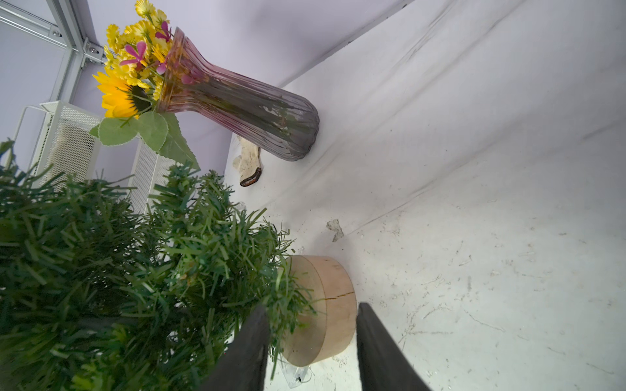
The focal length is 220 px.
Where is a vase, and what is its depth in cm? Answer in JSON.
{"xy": [272, 117], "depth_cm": 32.6}
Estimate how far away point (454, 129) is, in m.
0.206
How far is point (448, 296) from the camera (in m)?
0.184
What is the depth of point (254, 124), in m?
0.319
